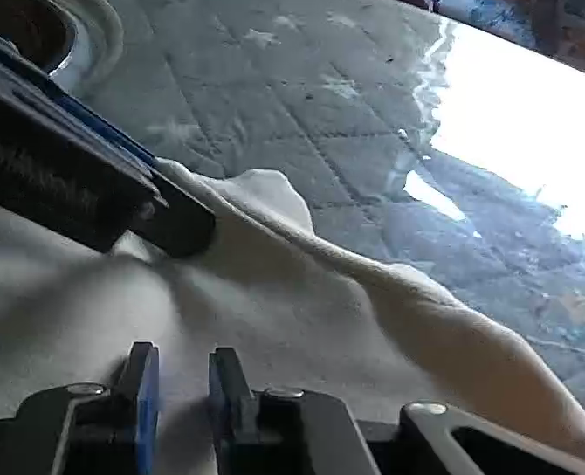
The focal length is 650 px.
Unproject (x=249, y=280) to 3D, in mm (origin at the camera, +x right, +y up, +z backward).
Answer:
(-13, -13, -202)

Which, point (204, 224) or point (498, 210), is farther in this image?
point (498, 210)

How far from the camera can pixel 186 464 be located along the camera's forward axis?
0.13 meters

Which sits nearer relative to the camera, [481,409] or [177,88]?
[481,409]

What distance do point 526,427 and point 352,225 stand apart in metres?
0.12

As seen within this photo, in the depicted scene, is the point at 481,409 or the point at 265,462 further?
the point at 481,409

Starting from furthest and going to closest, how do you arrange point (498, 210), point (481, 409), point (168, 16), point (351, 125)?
point (168, 16)
point (351, 125)
point (498, 210)
point (481, 409)

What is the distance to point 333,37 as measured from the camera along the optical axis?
0.44 meters

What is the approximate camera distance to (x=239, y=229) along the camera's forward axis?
0.687 ft

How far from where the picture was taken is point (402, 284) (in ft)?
0.67

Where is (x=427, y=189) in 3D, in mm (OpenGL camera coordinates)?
(64, 22, -304)

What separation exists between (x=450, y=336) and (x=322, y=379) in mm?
45

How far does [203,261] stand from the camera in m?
0.20

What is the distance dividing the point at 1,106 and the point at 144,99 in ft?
0.72

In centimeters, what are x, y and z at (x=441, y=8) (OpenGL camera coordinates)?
(36.6, 53.1, -144.5)

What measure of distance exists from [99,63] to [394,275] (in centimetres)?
22.3

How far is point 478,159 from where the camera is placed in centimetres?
34.1

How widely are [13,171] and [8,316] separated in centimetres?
6.5

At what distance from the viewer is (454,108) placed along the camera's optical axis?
0.38 meters

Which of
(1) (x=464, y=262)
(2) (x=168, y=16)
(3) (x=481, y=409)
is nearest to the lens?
(3) (x=481, y=409)

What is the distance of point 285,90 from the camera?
35.6 cm

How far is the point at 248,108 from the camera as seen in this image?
331 mm

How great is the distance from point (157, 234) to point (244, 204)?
0.123 feet
